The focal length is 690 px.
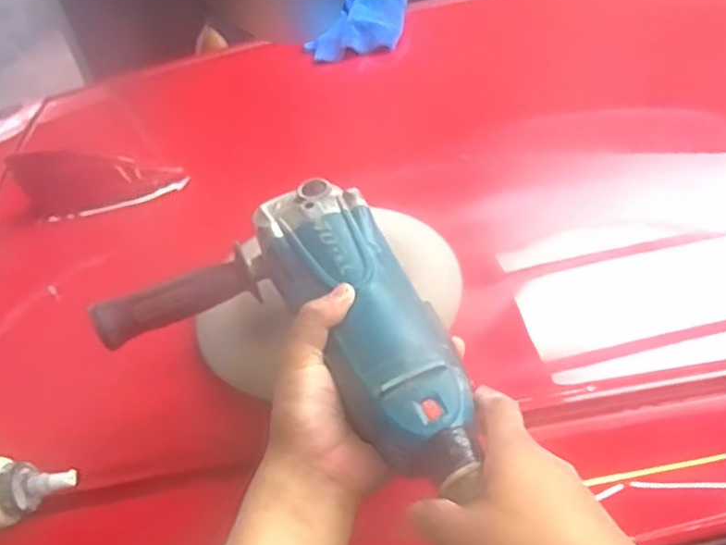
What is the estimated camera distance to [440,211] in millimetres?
775

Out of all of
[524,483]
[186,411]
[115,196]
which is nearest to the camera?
[524,483]

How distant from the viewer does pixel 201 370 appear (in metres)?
0.611

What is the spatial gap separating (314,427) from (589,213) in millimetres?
503

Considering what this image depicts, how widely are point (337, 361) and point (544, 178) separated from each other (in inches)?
18.29

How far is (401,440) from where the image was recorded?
1.277 feet

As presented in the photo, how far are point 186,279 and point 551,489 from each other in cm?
34.1

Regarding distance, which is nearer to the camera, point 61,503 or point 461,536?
point 461,536

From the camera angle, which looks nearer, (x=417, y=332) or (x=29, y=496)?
(x=417, y=332)

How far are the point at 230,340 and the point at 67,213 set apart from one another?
36.8 centimetres

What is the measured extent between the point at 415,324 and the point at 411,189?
382 mm

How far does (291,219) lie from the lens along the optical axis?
0.525 metres

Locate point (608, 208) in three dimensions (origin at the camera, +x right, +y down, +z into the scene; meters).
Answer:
(0.290, -0.075, 0.795)

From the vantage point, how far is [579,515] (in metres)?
0.282

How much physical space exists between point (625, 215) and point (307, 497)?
55.6 cm

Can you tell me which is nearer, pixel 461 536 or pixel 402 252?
pixel 461 536

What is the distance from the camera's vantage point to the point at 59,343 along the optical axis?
0.682 metres

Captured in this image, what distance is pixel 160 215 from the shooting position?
811 millimetres

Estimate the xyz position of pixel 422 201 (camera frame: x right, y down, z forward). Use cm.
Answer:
(6.9, -7.8, 78.1)

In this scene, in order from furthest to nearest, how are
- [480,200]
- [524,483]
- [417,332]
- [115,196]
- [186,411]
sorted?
[115,196] > [480,200] > [186,411] > [417,332] > [524,483]

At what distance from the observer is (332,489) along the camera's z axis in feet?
1.357

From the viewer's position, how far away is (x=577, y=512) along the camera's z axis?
28.4 centimetres

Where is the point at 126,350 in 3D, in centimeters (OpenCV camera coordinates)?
(-20.3, 7.0, 63.0)
